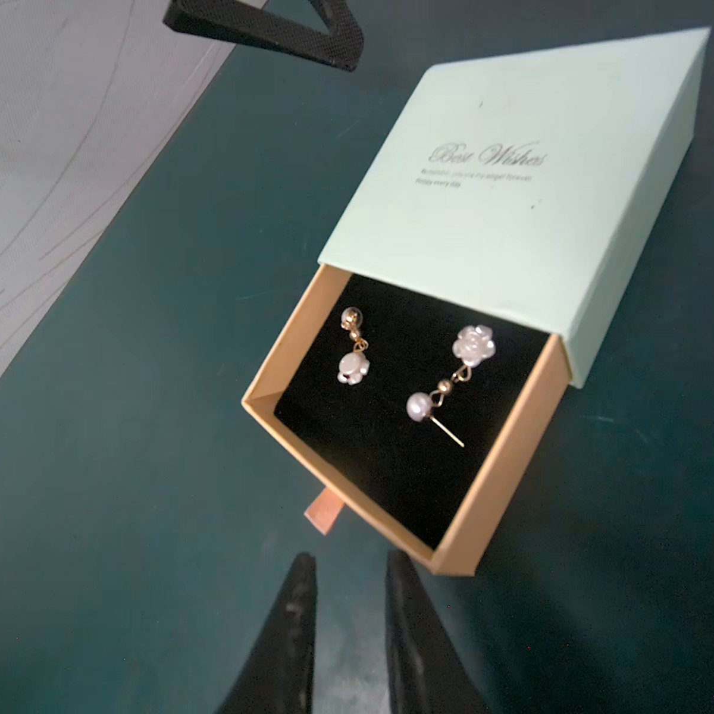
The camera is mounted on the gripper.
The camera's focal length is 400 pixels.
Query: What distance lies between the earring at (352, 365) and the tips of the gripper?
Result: Roughly 68 mm.
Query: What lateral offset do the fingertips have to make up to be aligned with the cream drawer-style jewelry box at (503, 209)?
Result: Right by 45 mm.
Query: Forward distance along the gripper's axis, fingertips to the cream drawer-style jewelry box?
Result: Roughly 63 mm.
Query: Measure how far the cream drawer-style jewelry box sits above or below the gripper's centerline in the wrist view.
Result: Up by 70 mm.
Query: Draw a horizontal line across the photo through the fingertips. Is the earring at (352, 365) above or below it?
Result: Above.
